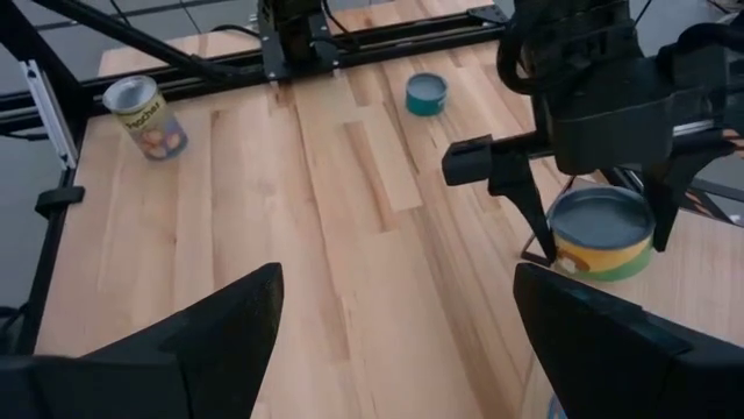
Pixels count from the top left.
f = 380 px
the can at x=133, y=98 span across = 6.2 cm
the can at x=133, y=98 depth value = 49.3 cm
